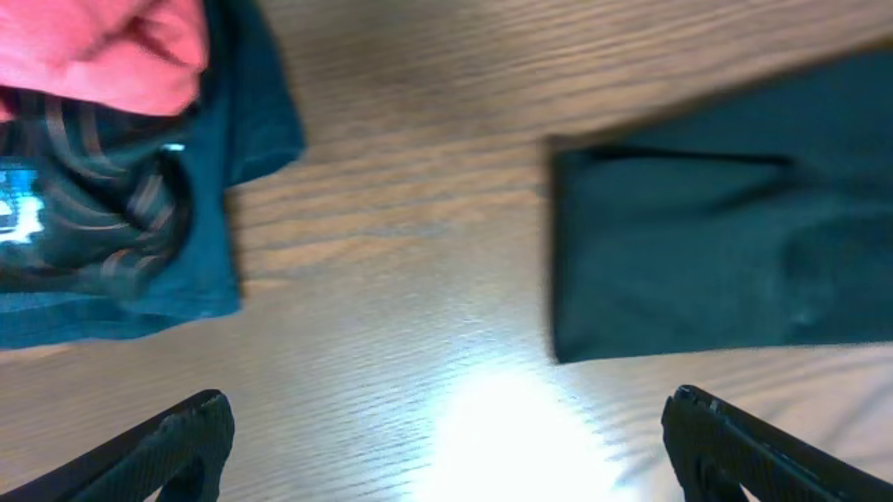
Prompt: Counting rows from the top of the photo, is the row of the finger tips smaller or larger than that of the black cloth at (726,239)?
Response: The row number is larger for the finger tips.

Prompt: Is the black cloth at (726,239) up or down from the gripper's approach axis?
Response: It's down in the gripper's frame.

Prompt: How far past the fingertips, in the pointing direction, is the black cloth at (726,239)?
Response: The black cloth at (726,239): 20.4 cm.

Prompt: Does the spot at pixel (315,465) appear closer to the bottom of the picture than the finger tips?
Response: Yes.

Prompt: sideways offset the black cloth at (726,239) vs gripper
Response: It's 18.5 cm to the right.

